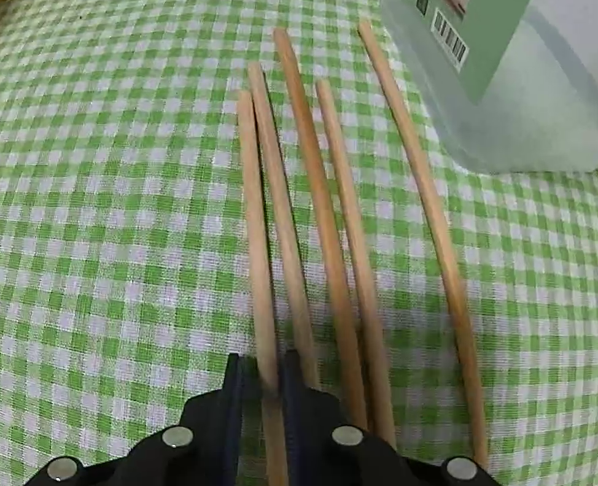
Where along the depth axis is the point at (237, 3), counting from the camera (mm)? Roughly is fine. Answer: 189 millimetres
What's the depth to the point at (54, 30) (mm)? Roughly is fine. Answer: 176 millimetres
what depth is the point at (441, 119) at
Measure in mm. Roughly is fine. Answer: 165 millimetres
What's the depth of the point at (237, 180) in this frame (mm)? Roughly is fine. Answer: 151 millimetres
